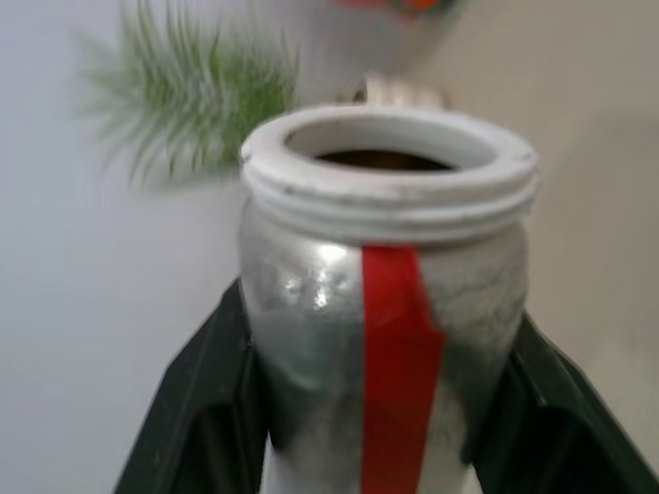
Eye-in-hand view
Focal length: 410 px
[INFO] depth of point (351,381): 0.056 metres
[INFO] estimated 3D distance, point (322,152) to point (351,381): 0.037 metres
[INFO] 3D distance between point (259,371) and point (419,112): 0.050 metres
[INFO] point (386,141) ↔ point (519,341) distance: 0.040 metres
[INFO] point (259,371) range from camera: 0.065 metres
